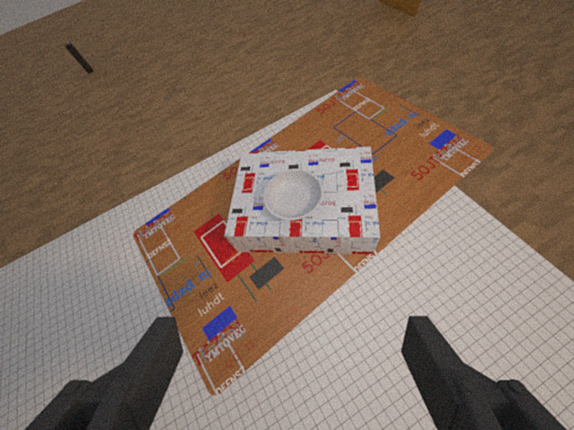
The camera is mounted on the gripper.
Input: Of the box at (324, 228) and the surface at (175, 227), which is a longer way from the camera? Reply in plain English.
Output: That's the surface at (175, 227).
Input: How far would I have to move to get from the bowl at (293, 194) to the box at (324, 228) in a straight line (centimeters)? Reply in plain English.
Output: approx 6.4 cm
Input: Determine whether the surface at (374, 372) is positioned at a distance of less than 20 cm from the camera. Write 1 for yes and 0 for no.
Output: 0
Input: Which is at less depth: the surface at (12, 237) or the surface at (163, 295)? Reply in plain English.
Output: The surface at (163, 295) is nearer.
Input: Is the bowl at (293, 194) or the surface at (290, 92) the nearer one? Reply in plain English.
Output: The bowl at (293, 194) sits closer.
